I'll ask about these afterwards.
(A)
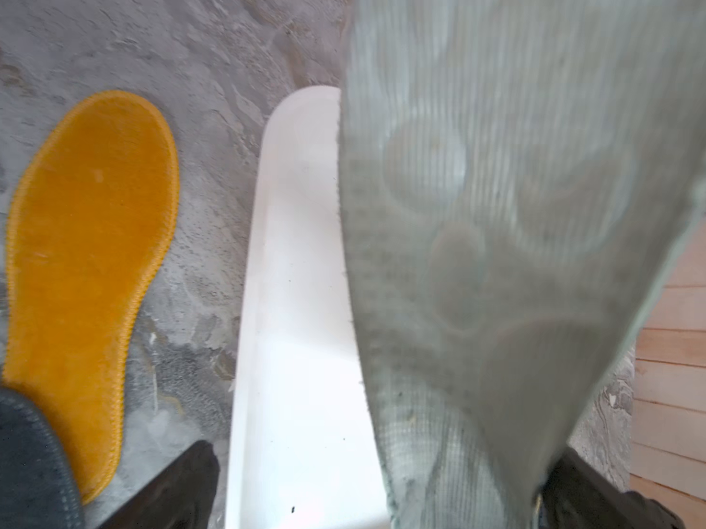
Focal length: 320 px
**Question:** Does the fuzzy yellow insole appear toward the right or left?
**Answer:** Left

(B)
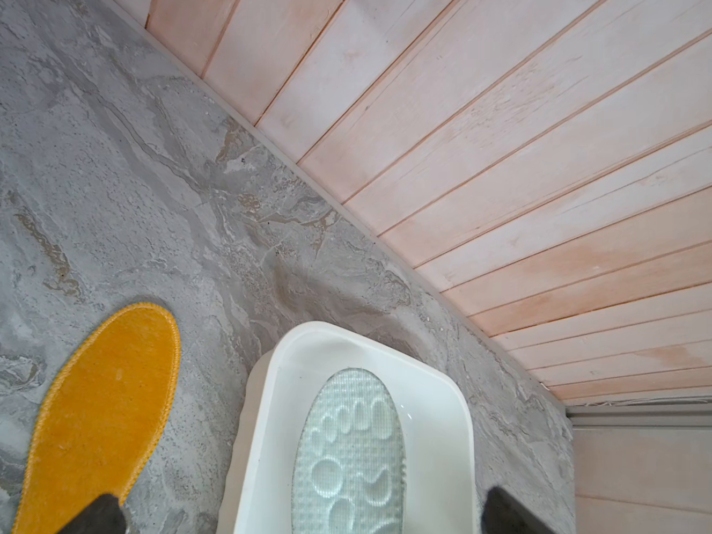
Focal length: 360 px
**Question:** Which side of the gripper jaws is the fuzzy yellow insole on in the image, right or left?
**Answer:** Left

